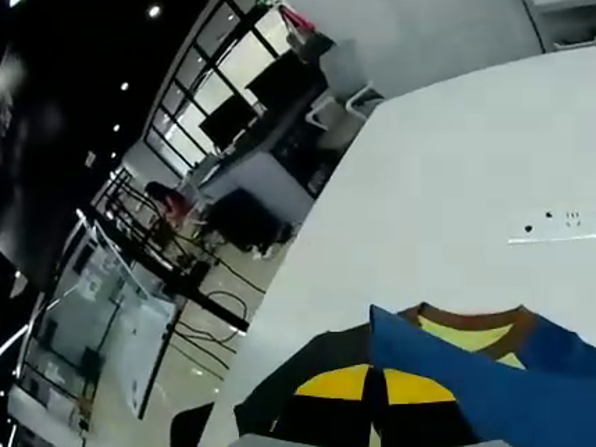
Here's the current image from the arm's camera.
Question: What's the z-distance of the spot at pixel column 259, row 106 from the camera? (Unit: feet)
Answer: ~12.2 feet

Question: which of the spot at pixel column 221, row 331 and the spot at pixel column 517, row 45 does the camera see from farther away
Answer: The spot at pixel column 221, row 331

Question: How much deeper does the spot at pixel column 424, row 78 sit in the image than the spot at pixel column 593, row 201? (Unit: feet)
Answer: ~6.0 feet

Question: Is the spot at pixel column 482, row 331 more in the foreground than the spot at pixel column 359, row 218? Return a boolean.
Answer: True

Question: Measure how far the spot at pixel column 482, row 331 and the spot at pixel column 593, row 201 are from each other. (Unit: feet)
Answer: ~0.7 feet

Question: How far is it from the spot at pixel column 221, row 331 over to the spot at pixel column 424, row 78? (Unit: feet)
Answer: ~9.0 feet

